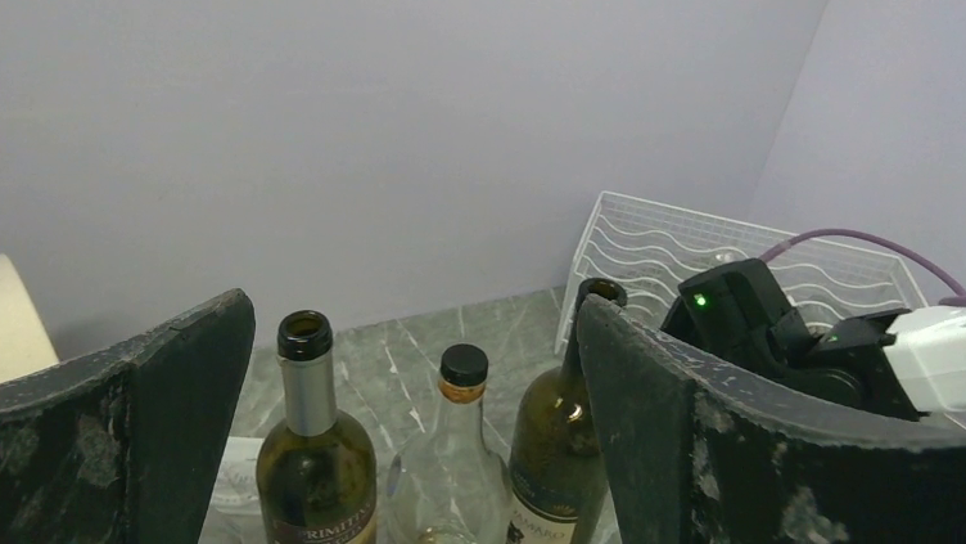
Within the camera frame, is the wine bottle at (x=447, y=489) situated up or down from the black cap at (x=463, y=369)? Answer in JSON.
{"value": "down"}
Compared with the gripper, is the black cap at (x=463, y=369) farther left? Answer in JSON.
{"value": false}
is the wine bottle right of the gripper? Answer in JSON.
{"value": true}
